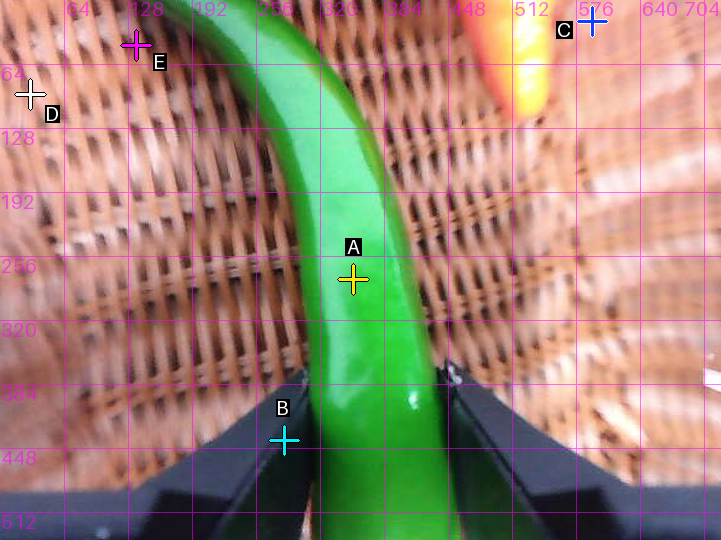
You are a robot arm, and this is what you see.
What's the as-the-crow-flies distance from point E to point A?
About 3.7 inches.
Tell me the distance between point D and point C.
About 5.7 inches.
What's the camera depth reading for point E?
About 6.0 inches.
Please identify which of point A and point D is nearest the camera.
Point A.
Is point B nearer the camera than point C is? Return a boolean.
True
